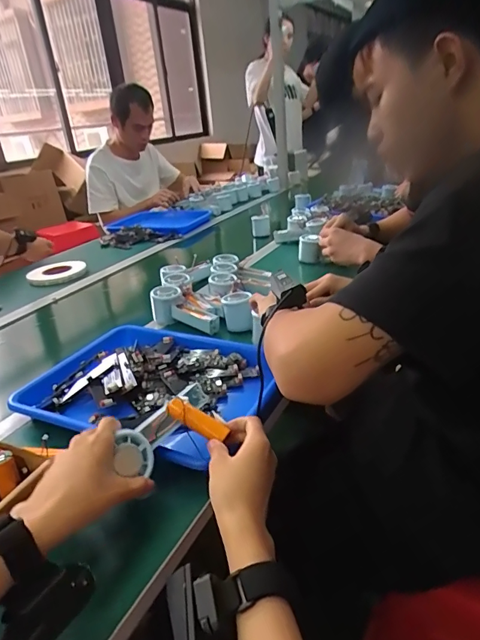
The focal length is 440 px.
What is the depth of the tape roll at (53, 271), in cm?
118.4
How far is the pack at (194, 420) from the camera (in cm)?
47.1
